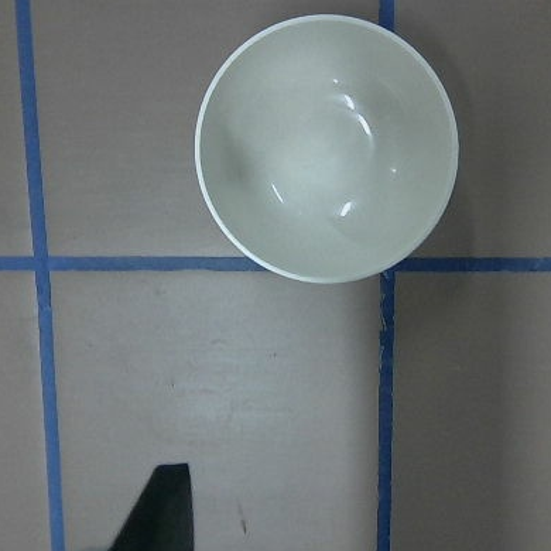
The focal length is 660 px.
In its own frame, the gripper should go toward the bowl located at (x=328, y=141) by 2.1 cm to the left and 9.1 cm up.
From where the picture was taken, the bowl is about 44.3 cm away.
